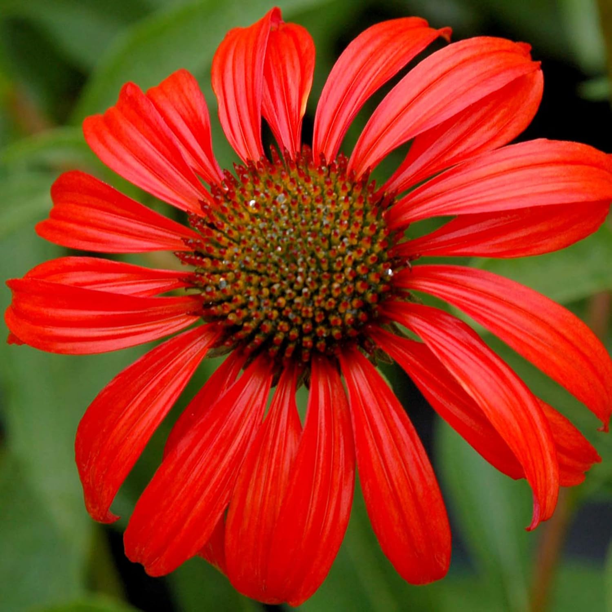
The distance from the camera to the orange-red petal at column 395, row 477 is 181 millimeters.
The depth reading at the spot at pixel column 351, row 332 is 197 millimeters.
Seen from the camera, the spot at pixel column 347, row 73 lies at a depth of 207 millimeters.
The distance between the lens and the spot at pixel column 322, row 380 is 199 millimeters.
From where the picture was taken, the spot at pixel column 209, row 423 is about 193 millimeters away.
